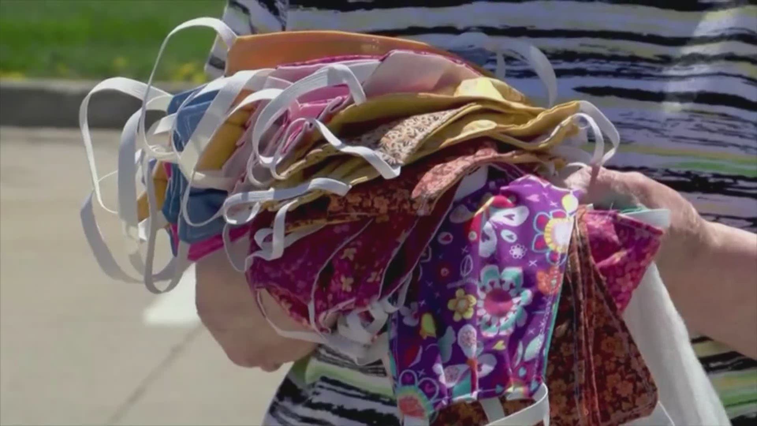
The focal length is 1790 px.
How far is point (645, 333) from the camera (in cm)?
105.2
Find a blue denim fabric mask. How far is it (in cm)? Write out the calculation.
Location: (179, 181)
Endpoints: (187, 92), (194, 241)
Size in pixels = √((194 − 187)² + (241 − 92)²) = 149 px
Physical size ≈ 9.0 cm
Distance from the camera = focal length × physical size ÷ size in pixels = 1790 × 9.0 ÷ 149 = 108.1 cm
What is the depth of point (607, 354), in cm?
101.3
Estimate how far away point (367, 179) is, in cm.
100.1
